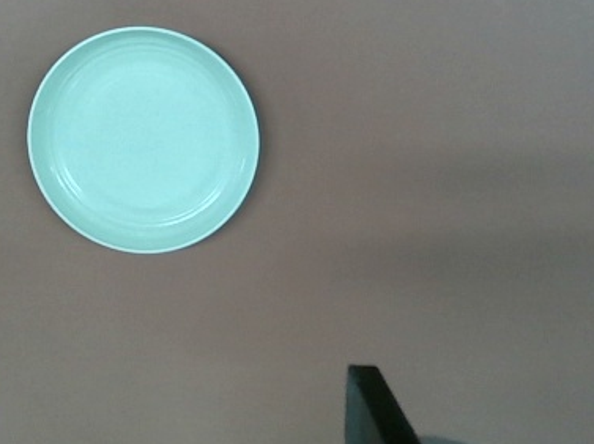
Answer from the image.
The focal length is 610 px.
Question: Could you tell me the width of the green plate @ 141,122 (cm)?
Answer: 19.8 cm.

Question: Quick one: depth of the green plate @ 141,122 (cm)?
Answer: 53.8 cm.

